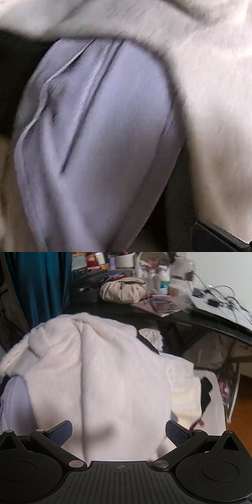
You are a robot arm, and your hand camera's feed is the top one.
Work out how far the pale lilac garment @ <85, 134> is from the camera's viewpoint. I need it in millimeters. 288 millimeters.
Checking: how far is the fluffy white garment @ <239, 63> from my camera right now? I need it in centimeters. 30.3 centimeters.
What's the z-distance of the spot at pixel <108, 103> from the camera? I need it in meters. 0.289 meters.
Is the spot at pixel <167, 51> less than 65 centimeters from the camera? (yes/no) Yes.
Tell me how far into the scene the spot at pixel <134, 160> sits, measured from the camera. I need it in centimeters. 29.1 centimeters.
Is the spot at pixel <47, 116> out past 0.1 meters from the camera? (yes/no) Yes.
